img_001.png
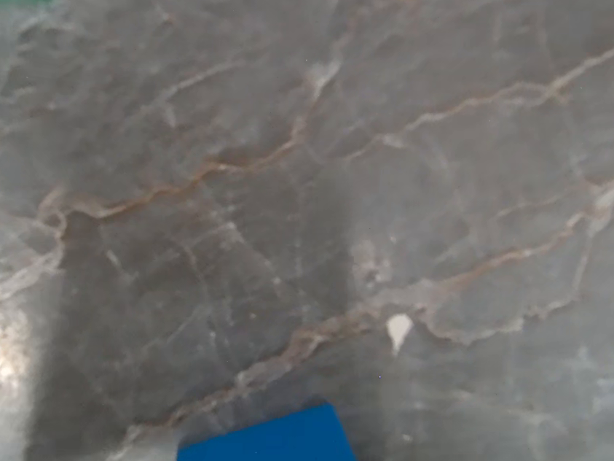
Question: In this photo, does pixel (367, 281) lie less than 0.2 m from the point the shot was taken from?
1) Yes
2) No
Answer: 1

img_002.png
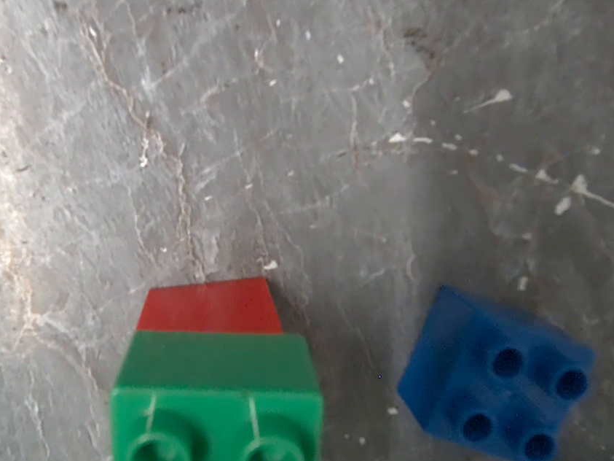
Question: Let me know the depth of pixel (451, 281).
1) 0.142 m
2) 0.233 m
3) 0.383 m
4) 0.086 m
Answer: 1

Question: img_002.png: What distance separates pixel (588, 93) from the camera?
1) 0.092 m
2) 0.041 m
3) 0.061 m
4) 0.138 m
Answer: 4

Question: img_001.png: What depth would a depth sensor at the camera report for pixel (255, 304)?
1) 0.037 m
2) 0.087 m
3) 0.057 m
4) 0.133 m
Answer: 2

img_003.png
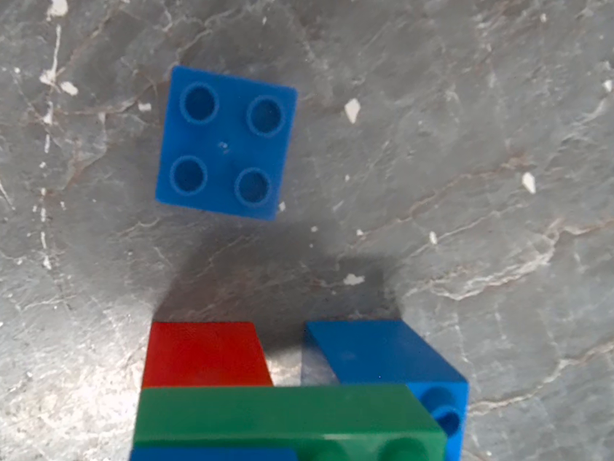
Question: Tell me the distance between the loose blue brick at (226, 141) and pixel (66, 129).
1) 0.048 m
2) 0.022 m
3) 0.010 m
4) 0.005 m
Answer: 1

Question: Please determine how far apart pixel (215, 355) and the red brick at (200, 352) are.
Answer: 0.004 m.

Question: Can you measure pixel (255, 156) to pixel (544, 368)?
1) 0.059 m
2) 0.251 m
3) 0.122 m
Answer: 3

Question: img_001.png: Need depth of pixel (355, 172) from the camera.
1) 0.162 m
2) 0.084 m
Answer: 2

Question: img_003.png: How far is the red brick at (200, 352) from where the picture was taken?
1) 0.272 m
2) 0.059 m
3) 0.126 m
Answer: 3

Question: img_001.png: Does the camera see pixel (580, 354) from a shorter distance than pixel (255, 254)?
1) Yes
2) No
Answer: 2

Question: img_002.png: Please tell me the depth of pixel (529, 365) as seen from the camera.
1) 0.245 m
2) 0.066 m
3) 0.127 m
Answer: 3

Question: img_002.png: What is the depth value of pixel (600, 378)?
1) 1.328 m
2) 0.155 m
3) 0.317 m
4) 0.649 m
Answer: 2

